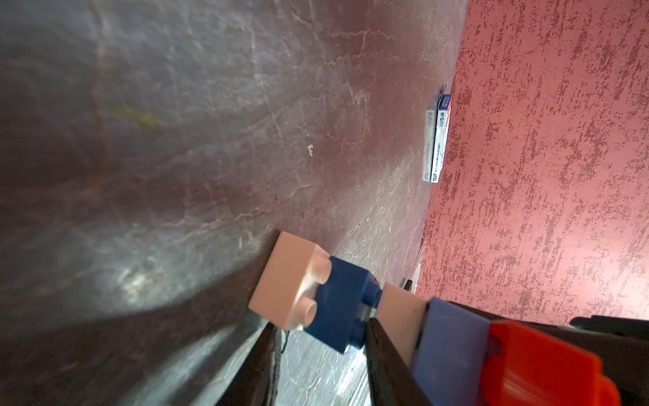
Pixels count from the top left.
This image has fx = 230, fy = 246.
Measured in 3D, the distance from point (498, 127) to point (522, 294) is 42.6cm.
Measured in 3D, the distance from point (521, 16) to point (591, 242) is 51.3cm.
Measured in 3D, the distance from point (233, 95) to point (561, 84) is 73.6cm.
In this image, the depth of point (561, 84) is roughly 50.2cm.
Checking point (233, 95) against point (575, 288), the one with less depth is point (233, 95).
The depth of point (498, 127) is 57.4cm.
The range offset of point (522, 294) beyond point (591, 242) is 9.0cm.
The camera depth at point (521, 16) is 51.1cm.
